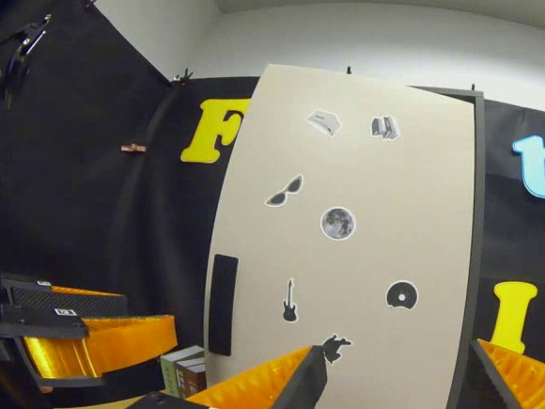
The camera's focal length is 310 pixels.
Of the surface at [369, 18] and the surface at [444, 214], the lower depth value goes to the surface at [444, 214].
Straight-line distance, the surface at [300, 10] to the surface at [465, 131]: 134.6 cm.
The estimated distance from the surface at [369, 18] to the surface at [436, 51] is 39.0 cm.
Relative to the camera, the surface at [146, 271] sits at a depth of 97.8 cm.
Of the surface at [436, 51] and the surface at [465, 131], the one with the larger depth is the surface at [436, 51].
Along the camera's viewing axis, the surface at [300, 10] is 124.1 cm out.
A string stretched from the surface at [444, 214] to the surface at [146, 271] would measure 96.9 cm.
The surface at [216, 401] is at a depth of 8.8 cm.
